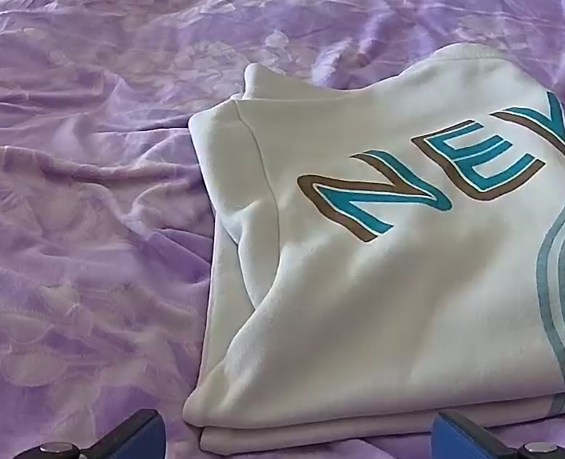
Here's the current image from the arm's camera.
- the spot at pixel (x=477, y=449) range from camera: 4 inches
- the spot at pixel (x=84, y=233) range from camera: 14 inches
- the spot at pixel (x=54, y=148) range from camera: 16 inches
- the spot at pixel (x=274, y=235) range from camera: 12 inches
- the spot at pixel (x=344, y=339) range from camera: 10 inches
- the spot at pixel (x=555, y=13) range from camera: 23 inches
